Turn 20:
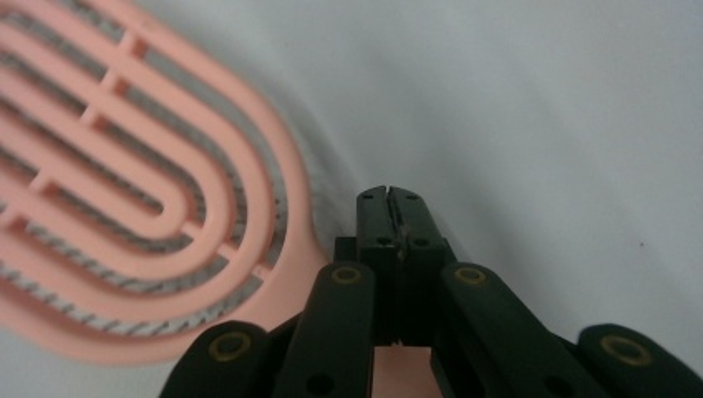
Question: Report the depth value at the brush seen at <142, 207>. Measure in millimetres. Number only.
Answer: 84

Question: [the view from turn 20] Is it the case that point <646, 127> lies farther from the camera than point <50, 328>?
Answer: Yes.

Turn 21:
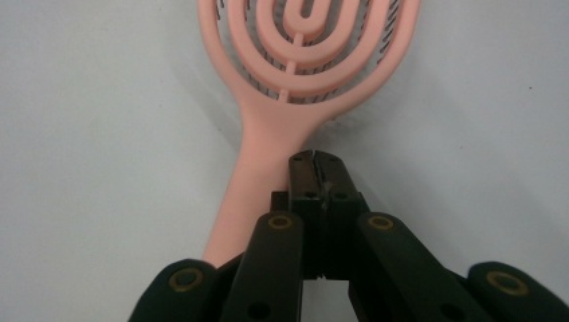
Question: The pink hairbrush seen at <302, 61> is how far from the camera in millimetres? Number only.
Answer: 89

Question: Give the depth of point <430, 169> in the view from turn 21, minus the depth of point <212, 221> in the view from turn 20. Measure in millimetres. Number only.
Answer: 43

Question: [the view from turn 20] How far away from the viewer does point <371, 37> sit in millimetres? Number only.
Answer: 129

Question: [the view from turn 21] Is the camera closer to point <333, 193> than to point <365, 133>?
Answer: Yes.

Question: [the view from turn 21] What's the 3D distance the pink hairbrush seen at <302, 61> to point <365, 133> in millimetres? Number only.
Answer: 53

